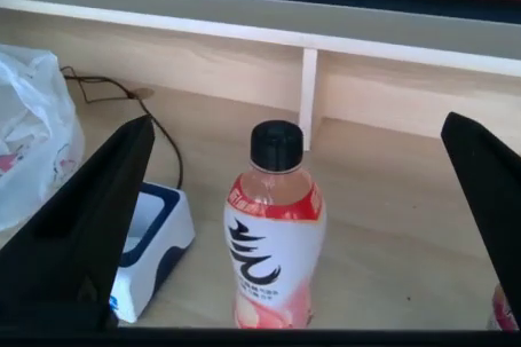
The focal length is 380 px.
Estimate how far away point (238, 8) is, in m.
0.54
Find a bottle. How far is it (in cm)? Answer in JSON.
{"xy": [276, 207], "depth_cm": 20.5}
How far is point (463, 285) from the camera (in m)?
0.37
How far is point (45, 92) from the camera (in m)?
0.52
